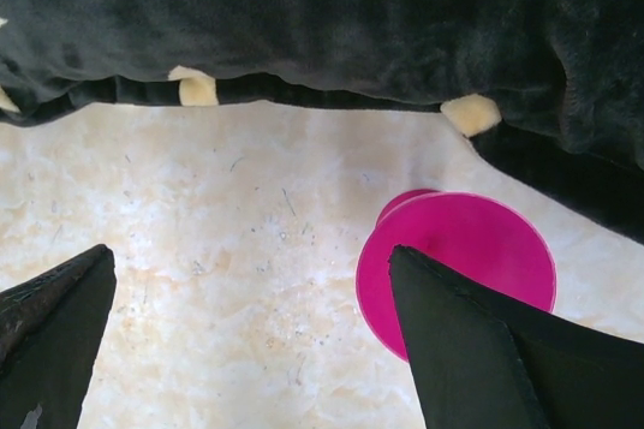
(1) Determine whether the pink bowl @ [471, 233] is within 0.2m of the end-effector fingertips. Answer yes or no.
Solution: Yes.
